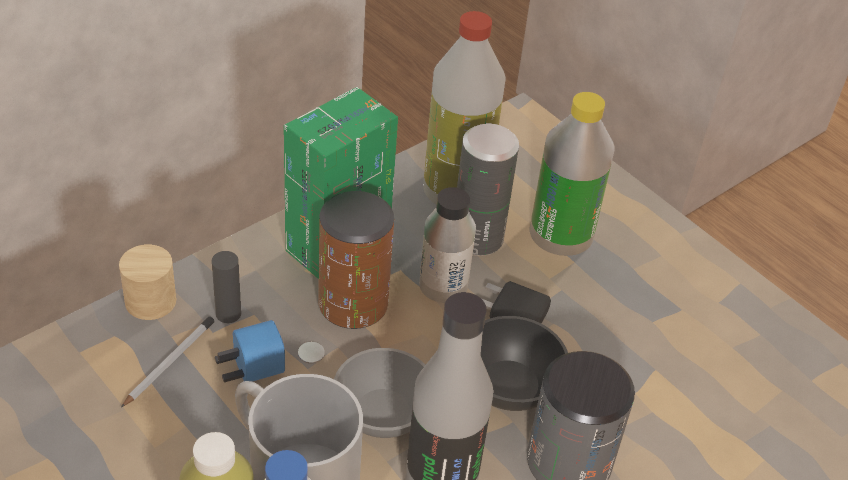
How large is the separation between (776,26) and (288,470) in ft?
5.616

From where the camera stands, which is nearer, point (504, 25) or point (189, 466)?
point (189, 466)

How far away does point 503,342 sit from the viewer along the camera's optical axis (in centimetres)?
113.4

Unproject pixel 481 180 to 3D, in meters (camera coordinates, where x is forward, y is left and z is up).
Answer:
(1.156, -0.054, 0.056)

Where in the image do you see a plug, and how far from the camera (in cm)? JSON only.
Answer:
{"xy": [255, 353], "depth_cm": 107.3}

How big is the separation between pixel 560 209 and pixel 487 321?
151 millimetres

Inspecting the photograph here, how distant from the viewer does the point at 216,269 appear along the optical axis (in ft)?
3.607

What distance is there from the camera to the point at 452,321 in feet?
2.838

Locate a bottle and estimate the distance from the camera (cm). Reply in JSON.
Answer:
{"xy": [572, 179], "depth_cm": 116.8}

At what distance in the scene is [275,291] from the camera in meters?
1.180

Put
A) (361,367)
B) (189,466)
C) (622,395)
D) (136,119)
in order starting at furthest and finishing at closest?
(136,119)
(361,367)
(622,395)
(189,466)

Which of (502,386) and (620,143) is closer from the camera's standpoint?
(502,386)

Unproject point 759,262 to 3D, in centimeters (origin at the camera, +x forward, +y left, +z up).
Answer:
(247.9, -67.4, -4.5)

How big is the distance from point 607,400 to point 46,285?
2.797 ft

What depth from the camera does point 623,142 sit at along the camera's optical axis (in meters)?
2.584

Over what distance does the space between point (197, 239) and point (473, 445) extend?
83.8 cm

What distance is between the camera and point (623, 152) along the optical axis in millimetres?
2598

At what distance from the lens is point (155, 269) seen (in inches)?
44.09

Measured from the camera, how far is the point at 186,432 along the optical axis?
1059 mm
